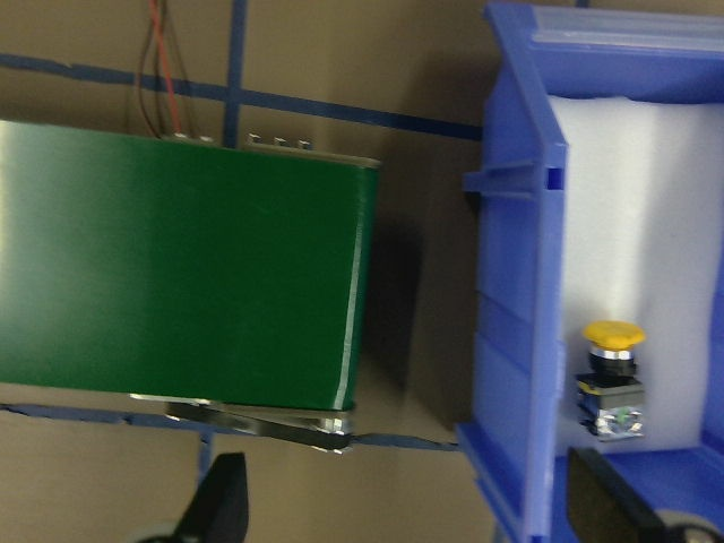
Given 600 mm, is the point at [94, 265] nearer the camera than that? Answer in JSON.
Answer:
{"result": true}
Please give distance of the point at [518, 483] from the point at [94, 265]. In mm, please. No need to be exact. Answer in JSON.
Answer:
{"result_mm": 273}
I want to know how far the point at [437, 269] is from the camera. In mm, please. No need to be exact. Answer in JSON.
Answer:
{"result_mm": 389}
